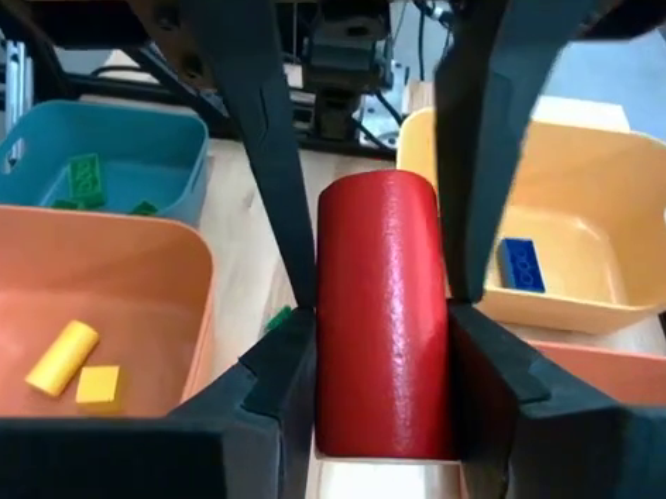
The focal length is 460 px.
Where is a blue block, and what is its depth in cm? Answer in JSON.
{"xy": [518, 261], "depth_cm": 46.5}
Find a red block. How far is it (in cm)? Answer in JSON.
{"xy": [384, 420], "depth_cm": 8.5}
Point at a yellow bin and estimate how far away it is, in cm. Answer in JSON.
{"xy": [600, 181], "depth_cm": 48.6}
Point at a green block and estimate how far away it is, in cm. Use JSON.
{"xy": [85, 182], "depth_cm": 51.4}
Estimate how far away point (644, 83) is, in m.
2.195
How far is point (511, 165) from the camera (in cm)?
10.3
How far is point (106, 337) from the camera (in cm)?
42.2
